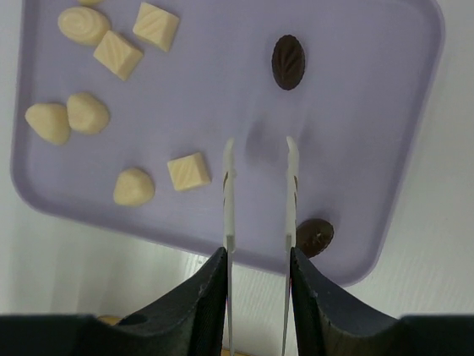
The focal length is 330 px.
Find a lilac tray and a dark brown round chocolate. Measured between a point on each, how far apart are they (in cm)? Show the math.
Lilac tray: pixel (208, 92), depth ~ 25.5 cm
Dark brown round chocolate: pixel (289, 54), depth ~ 22.9 cm
Gap across the image ~ 6.3 cm
Depth gap = 25.5 - 22.9 = 2.6 cm
Straight-line distance = sqrt(gap across the image**2 + depth gap**2) = sqrt(6.3**2 + 2.6**2) = 6.8 cm
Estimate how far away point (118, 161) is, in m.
0.27
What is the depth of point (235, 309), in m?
0.28
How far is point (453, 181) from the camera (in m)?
0.25
